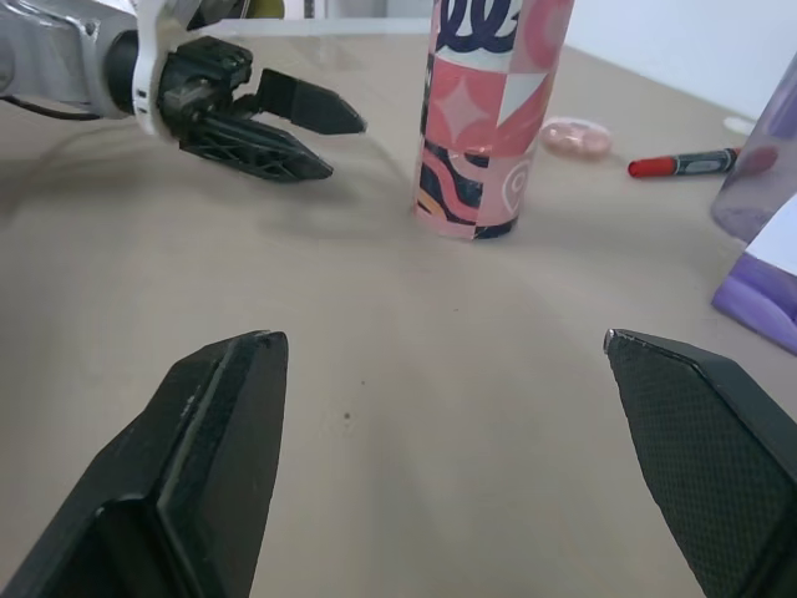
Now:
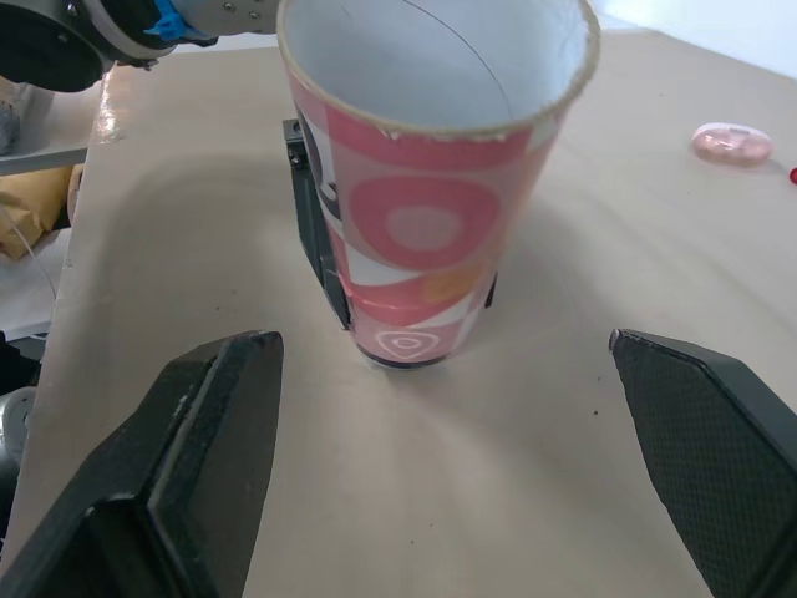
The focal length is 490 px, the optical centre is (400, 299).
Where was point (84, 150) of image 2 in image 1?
out of view
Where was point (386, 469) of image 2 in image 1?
hidden
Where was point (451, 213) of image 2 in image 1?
moved
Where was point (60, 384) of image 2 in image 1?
out of view
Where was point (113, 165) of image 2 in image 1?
out of view
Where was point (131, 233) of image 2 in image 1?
out of view
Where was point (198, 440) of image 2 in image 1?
on the gripper
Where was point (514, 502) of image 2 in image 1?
hidden
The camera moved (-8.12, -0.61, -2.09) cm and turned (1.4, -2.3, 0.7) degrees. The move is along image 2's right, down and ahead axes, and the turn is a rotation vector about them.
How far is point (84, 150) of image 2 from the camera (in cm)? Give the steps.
Same point in image 1: out of view, so can't triangulate
Depth by eye ≈ 38.5 cm
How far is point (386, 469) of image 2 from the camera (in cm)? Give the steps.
Same point in image 1: hidden, so can't triangulate
Depth by eye ≈ 18.3 cm
